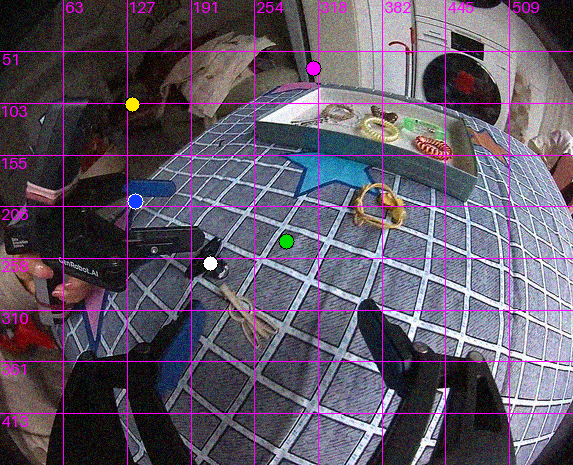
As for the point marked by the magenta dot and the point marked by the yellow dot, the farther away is the point marked by the yellow dot.
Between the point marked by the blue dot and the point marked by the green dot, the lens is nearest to the point marked by the green dot.
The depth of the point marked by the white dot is 17.1 centimetres.
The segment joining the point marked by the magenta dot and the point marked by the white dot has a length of 121.1 centimetres.
